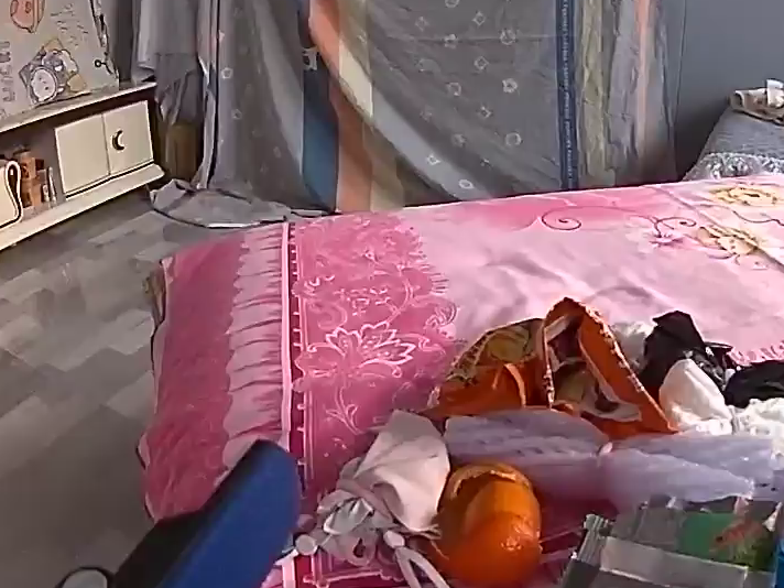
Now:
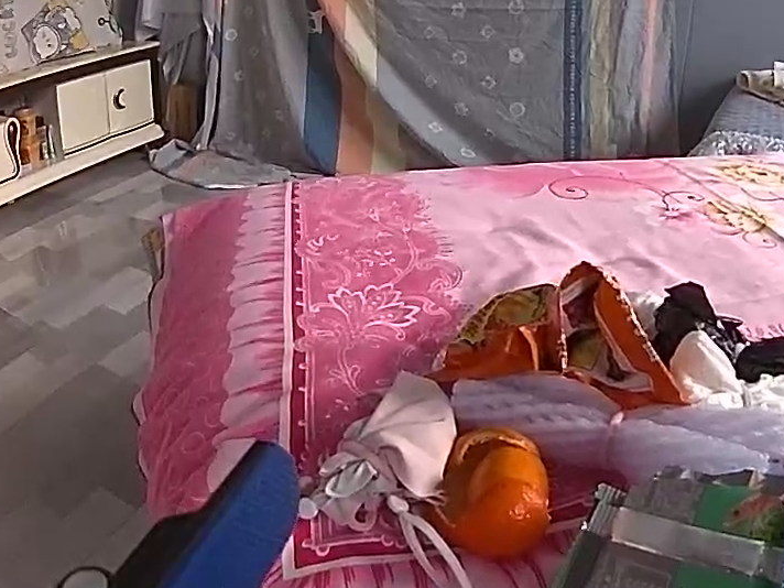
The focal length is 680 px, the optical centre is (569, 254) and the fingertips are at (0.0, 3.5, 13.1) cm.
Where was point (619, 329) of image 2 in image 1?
[604, 362]
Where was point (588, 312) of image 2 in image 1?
[574, 346]
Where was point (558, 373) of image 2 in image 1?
[547, 407]
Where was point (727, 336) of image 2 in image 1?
[716, 362]
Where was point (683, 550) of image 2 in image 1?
[669, 576]
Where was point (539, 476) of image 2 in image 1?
[530, 508]
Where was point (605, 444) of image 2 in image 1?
[595, 474]
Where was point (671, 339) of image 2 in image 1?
[660, 368]
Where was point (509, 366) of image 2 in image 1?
[499, 401]
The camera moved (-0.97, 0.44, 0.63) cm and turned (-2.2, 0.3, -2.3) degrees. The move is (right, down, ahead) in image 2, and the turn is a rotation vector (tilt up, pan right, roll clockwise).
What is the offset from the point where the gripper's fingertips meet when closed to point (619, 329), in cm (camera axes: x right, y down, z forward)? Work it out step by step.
Match in image 1: (604, 362)
Lens distortion: small
Without the rotation = (604, 362) rotated by (2.2, -0.3, 2.3) degrees = (596, 337)
Disparity in x = 596 - 619 = -23 px
Pixels from centre = 596 - 569 = 27 px
Depth = (focal length * move right - pixels from centre * move ahead) / disparity = (680 * (-0.97) - 27 * 0.63) / (-23) = (-659.6 - 17.01) / (-23) = -676.61 / (-23) = 29.4 cm
Right of the camera = (x - centre x) * depth / focal length = (619 - 569) * 29.4 / 680 = 2.2 cm
Down from the camera = (y - centre y) * depth / focal length = (329 - 254) * 29.4 / 680 = 3.2 cm
Offset = (right, down, depth) - fingertips = (2.2, 3.2, 29.4) - (0.0, 3.5, 13.1) = (2.2, -0.3, 16.3) cm
Between the fingers? no
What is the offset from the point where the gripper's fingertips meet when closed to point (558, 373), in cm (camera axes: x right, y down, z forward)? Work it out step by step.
Match in image 1: (547, 407)
Lens distortion: small
Without the rotation = (547, 407) rotated by (2.2, -0.3, 2.3) degrees = (538, 379)
Disparity in x = 538 - 558 = -20 px
Pixels from centre = 538 - 569 = -31 px
Depth = (focal length * move right - pixels from centre * move ahead) / disparity = (680 * (-0.97) - (-31) * 0.63) / (-20) = (-659.6 - (-19.53)) / (-20) = -640.07 / (-20) = 32.0 cm
Right of the camera = (x - centre x) * depth / focal length = (558 - 569) * 32.0 / 680 = -0.5 cm
Down from the camera = (y - centre y) * depth / focal length = (373 - 254) * 32.0 / 680 = 5.6 cm
Offset = (right, down, depth) - fingertips = (-0.5, 5.6, 32.0) - (0.0, 3.5, 13.1) = (-0.5, 2.1, 18.9) cm
Between the fingers? no
